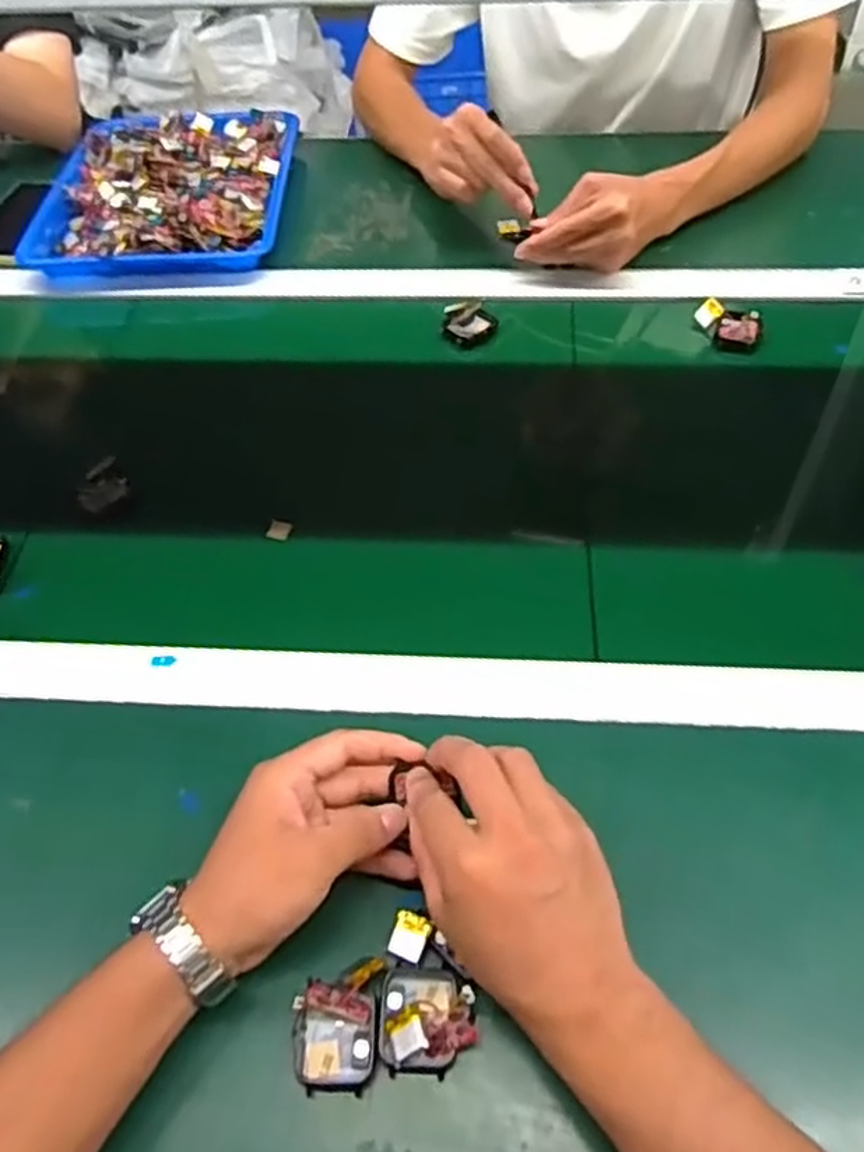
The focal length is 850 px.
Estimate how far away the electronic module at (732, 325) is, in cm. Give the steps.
Edge pixels: (693, 317), (762, 337)
Actual size ~ 6.3 cm
Size in the image = sqrt((762 - 693)**2 + (337 - 317)**2) = 72 px
Depth = focal length * actual size / size in the image = 850 * 6.3 / 72 = 74.4 cm
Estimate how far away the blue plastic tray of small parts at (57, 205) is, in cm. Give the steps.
Edge pixels: (29, 222), (282, 210)
Actual size ~ 27.2 cm
Size in the image = sqrt((282 - 29)**2 + (222 - 210)**2) = 253 px
Depth = focal length * actual size / size in the image = 850 * 27.2 / 253 = 91.4 cm
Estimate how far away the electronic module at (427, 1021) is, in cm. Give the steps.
Edge pixels: (432, 968), (431, 1074)
Actual size ~ 5.0 cm
Size in the image = sqrt((432 - 431)**2 + (1074 - 968)**2) = 106 px
Depth = focal length * actual size / size in the image = 850 * 5.0 / 106 = 40.1 cm
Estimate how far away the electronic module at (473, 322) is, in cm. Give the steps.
Edge pixels: (441, 325), (498, 325)
Actual size ~ 5.0 cm
Size in the image = 498 - 441 = 57 px
Depth = focal length * actual size / size in the image = 850 * 5.0 / 57 = 74.6 cm
